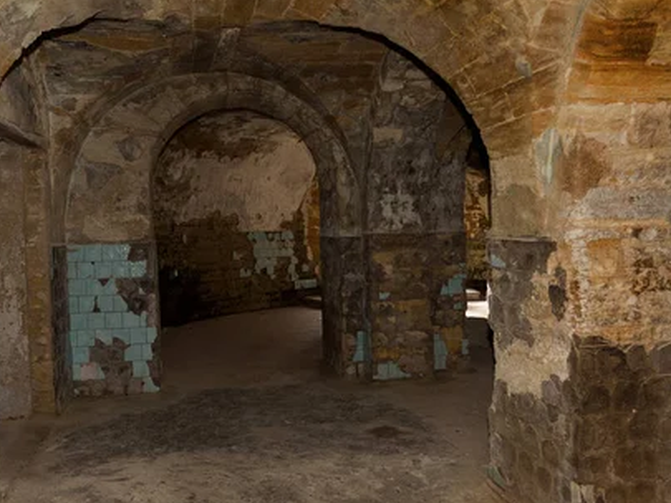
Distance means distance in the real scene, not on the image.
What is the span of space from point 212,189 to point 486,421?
23.3ft

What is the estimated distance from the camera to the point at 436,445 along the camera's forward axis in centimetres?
498

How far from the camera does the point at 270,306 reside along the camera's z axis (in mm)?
12574

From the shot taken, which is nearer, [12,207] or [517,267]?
[517,267]

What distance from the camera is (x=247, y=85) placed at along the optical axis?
6.70 m

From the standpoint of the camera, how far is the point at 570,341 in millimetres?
3290

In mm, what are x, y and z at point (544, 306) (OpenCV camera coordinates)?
(1077, 287, 3487)

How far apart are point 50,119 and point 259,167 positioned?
19.0 feet

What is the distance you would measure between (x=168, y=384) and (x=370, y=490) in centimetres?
347

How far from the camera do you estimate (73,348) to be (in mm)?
6485

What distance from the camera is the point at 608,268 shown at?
3290mm

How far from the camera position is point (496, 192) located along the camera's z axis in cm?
386

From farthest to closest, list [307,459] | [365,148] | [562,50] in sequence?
[365,148] > [307,459] > [562,50]

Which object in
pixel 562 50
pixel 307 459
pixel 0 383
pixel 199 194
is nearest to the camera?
pixel 562 50

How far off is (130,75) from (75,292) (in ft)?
7.27

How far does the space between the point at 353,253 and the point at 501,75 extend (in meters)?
3.79

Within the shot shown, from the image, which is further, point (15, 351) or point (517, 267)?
point (15, 351)

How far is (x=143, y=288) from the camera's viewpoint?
663cm

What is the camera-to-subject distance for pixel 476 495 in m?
4.08

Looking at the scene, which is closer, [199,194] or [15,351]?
[15,351]

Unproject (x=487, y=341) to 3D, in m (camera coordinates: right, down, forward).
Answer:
(2.03, 1.21, 8.96)

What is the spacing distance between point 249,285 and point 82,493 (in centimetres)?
817

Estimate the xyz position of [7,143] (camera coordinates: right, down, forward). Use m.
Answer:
(-2.84, -0.94, 5.56)
